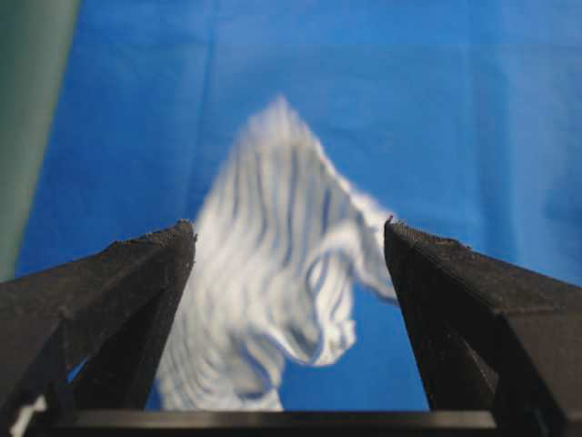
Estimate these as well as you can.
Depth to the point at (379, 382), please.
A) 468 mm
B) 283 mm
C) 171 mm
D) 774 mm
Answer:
A
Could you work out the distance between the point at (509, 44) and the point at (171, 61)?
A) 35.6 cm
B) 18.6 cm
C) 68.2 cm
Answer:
A
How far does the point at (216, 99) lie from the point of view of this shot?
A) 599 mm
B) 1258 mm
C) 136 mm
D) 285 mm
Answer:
A
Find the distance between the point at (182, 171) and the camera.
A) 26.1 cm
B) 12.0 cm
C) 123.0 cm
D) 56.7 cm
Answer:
D
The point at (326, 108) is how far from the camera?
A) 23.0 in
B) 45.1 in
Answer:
A
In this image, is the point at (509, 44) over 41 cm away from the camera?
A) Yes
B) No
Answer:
A
